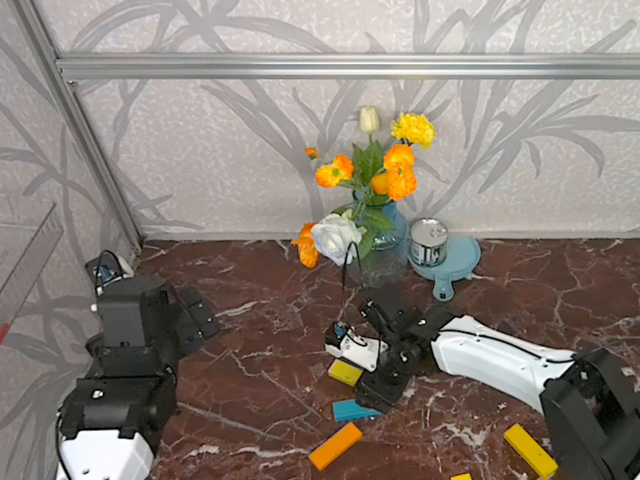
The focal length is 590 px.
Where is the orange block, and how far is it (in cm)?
(331, 450), 93.1 cm
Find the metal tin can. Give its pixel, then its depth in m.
(429, 234), 1.162 m
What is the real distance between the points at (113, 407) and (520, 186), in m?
0.898
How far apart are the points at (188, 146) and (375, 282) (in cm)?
43.3
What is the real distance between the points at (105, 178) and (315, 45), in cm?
48.4
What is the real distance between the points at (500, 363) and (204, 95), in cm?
71.8
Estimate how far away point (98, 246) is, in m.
1.143
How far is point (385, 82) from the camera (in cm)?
101.1
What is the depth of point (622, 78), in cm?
101.2
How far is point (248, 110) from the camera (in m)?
1.047
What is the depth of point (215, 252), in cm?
121.9
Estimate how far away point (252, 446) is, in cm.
94.0
